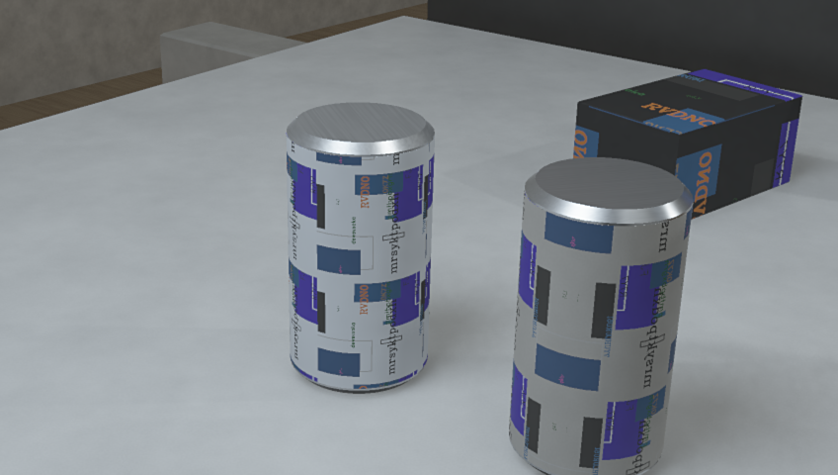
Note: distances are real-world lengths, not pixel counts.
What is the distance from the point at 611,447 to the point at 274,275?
0.25m

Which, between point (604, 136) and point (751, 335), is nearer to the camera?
point (751, 335)

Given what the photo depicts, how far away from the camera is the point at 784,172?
83.4 cm

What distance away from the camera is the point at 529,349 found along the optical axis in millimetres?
496

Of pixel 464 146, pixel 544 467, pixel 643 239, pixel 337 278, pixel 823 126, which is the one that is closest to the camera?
pixel 643 239

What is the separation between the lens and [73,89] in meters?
3.94

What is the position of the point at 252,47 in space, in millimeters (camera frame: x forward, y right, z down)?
(1775, -240, -274)

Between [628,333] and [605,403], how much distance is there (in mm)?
31

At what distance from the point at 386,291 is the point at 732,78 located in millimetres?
404

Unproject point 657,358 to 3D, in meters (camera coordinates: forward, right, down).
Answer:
(0.487, 0.094, 0.048)

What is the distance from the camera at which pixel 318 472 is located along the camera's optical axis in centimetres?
51.0

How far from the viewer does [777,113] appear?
804mm

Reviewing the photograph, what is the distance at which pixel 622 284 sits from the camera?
18.35 inches

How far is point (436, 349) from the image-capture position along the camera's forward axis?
0.61 m

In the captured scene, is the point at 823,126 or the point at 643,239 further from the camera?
the point at 823,126

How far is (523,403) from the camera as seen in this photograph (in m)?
0.51

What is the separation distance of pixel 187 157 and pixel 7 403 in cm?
33.1
